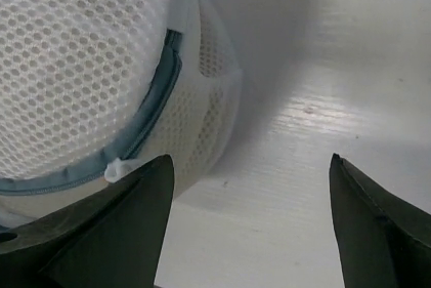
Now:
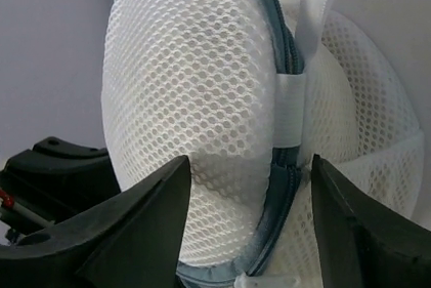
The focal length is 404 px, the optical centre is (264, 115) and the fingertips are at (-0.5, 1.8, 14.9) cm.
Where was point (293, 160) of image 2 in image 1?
[177, 47]
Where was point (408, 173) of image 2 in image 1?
[230, 102]
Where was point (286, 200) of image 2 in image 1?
[168, 82]
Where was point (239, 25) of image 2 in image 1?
out of view
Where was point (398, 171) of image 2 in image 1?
[226, 98]
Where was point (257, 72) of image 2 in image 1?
out of view
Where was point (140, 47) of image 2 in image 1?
out of view
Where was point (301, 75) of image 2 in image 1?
out of view
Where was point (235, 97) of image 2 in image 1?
out of view
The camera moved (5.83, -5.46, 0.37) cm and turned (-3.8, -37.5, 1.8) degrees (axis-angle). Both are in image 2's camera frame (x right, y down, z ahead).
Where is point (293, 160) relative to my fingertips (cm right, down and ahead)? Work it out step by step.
Same point in image 1: (177, 47)
Lens distortion: small
With the camera's turn undone = (177, 47) rotated by (3.8, 37.5, -1.8) degrees = (453, 10)
Shift in x = 453 - 293 = 160 px
Pixels from centre = 453 - 264 = 189 px
Depth = (focal length × move right - pixels from centre × move ahead) / shift = (404 × 5.83 - 189 × 0.37) / 160 = (2355.32 - 69.93) / 160 = 2285.39 / 160 = 14.3 cm
Right of the camera = (x - centre x) × depth / focal length = (293 - 264) × 14.3 / 404 = 1.0 cm
Down from the camera = (y - centre y) × depth / focal length = (160 - 115) × 14.3 / 404 = 1.6 cm
From the fingertips = (right, down, depth) - fingertips = (1.0, 1.6, 14.3) - (-0.5, 1.8, 14.9) = (1.5, -0.2, -0.6) cm
Between the fingers? yes
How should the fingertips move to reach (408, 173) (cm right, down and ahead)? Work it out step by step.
Same point in image 1: (230, 102)
Lens distortion: small
With the camera's turn undone = (230, 102) rotated by (3.8, 37.5, -1.8) degrees = (523, 66)
Shift in x = 523 - 408 = 115 px
Pixels from centre = 523 - 264 = 259 px
Depth = (focal length × move right - pixels from centre × move ahead) / shift = (404 × 5.83 - 259 × 0.37) / 115 = (2355.32 - 95.83) / 115 = 2259.49 / 115 = 19.6 cm
Right of the camera = (x - centre x) × depth / focal length = (408 - 264) × 19.6 / 404 = 7.0 cm
Down from the camera = (y - centre y) × depth / focal length = (173 - 115) × 19.6 / 404 = 2.8 cm
From the fingertips = (right, down, depth) - fingertips = (7.0, 2.8, 19.6) - (-0.5, 1.8, 14.9) = (7.5, 1.0, 4.7) cm
Between the fingers? no
